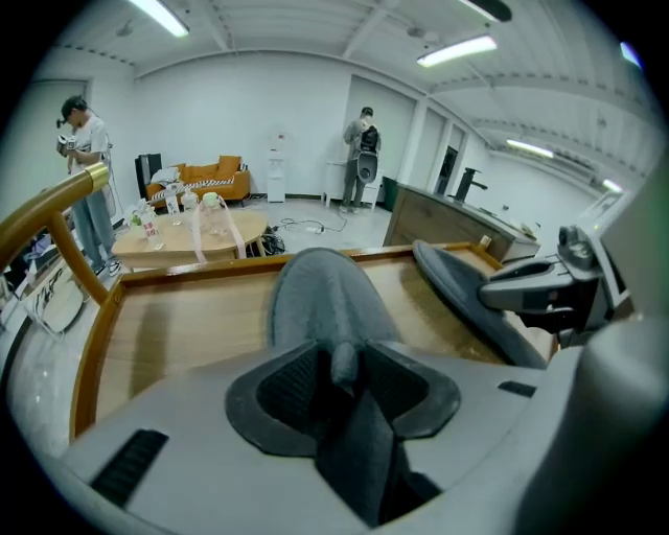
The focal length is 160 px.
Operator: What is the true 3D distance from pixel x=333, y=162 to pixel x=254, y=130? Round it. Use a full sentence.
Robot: Between pixel x=333, y=162 and pixel x=254, y=130, the distance is 1.4 meters.
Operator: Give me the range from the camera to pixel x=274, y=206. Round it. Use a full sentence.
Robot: Seen from the camera, pixel x=274, y=206 lies at a depth of 2.3 meters.
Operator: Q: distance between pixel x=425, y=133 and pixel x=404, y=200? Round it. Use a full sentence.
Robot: The direct distance between pixel x=425, y=133 and pixel x=404, y=200 works out to 3.8 meters.
